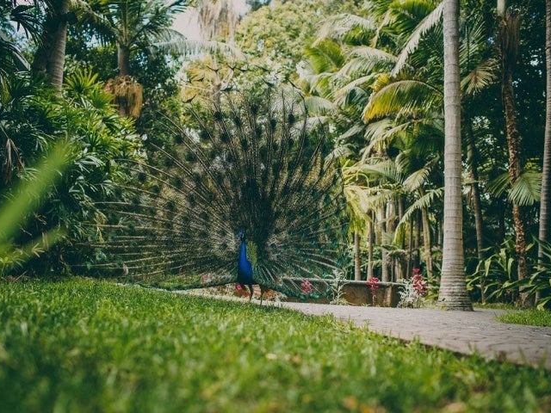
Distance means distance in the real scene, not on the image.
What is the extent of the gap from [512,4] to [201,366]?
44.9 ft

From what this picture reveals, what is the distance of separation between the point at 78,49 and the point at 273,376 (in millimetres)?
19067

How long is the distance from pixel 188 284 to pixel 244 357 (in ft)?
14.0

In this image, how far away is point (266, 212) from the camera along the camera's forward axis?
682 cm

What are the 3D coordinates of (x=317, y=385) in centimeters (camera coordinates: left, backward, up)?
(-20, -220, -87)

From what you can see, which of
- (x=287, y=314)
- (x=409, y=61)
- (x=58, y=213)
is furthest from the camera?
(x=409, y=61)

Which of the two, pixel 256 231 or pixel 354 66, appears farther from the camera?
pixel 354 66

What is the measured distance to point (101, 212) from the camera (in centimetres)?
756

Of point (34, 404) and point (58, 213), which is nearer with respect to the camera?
point (34, 404)

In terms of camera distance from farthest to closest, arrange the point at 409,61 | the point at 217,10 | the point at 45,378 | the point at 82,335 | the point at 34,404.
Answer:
the point at 217,10
the point at 409,61
the point at 82,335
the point at 45,378
the point at 34,404

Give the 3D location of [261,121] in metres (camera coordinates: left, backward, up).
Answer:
(0.22, -6.88, 1.29)

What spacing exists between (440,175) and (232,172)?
10967mm

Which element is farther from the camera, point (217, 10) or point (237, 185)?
point (217, 10)

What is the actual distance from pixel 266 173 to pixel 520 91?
10.2 m

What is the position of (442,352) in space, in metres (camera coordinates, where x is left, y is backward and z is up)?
(-1.30, -3.50, -1.13)

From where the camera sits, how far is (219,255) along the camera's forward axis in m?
6.96

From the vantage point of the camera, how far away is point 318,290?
24.5 ft

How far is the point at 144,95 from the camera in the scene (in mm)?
19021

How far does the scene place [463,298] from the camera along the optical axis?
892 centimetres

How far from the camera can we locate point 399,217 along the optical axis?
58.6ft

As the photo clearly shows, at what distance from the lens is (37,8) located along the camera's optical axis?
6.90m

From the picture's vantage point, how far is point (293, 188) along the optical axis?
6.86 metres

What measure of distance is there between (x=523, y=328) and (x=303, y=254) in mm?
3060
